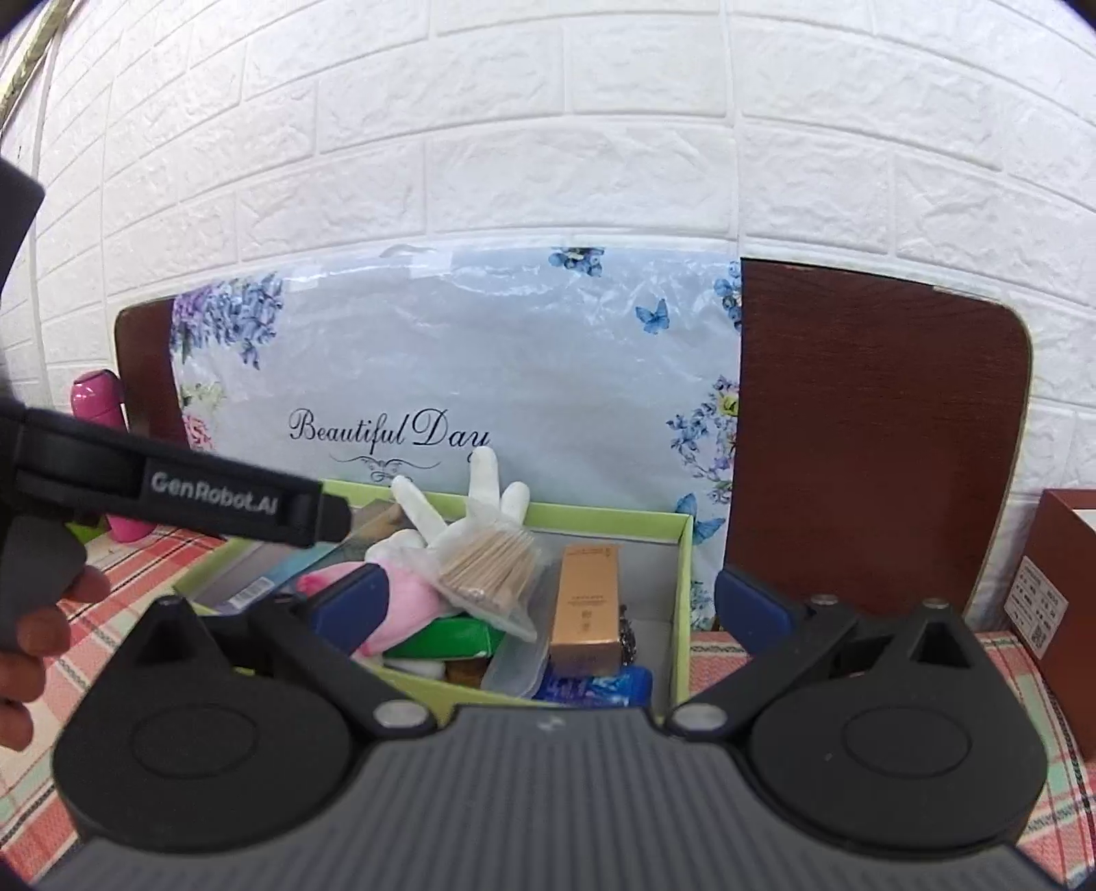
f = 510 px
compared to the headboard @ (884, 394), the brown box @ (583, 648) is more to the left in this shot.
The way the brown box @ (583, 648) must go, vertically in the frame, to land at the headboard @ (884, 394) is up.
Which way the green box @ (561, 521) moves to reach the headboard @ (884, 394), left or right in the image: right.
